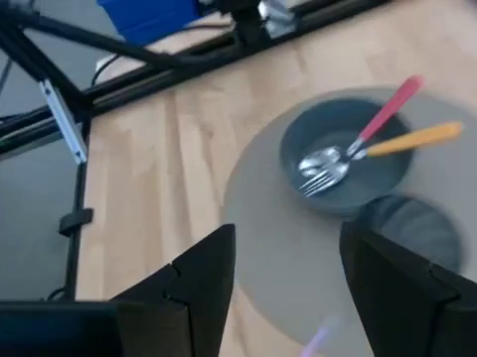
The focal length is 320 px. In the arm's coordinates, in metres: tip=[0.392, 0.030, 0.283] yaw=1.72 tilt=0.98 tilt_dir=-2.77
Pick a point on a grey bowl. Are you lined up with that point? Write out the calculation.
Grey bowl: pixel (326, 127)
Going straight down, the gripper lands at: (349, 339)
Error right in the picture ~ 0.010 m (as if seen from straight overhead; perspective puts the point's pixel left of the landing spot)
Error up in the picture ~ 0.250 m
Picture right, in the arm's axes = (cos(yaw), sin(yaw)) = (cos(1.72), sin(1.72)) = (-0.149, 0.989)
Picture up, in the arm's axes = (-sin(yaw), cos(yaw)) = (-0.989, -0.149)
Move = error right * picture right + error up * picture up = 0.010 * (-0.149, 0.989) + 0.250 * (-0.989, -0.149) = (-0.249, -0.027) m
Goal = tip + move = (0.392, 0.030) + (-0.249, -0.027) = (0.143, 0.003) m
Length of the move = sqrt((-0.249)**2 + (-0.027)**2) = 0.250 m
Lined up (within 0.02 m)? 0.250 >= 0.02, so no
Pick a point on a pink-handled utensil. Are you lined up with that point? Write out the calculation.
Pink-handled utensil: pixel (411, 84)
Going straight down, the gripper lands at: (349, 339)
Error right in the picture ~ 0.117 m
Error up in the picture ~ 0.259 m
Picture right, in the arm's axes = (cos(yaw), sin(yaw)) = (cos(1.72), sin(1.72)) = (-0.149, 0.989)
Picture up, in the arm's axes = (-sin(yaw), cos(yaw)) = (-0.989, -0.149)
Move = error right * picture right + error up * picture up = 0.117 * (-0.149, 0.989) + 0.259 * (-0.989, -0.149) = (-0.274, 0.077) m
Goal = tip + move = (0.392, 0.030) + (-0.274, 0.077) = (0.118, 0.107) m
Length of the move = sqrt((-0.274)**2 + 0.077**2) = 0.285 m
Lined up (within 0.02 m)? 0.285 >= 0.02, so no
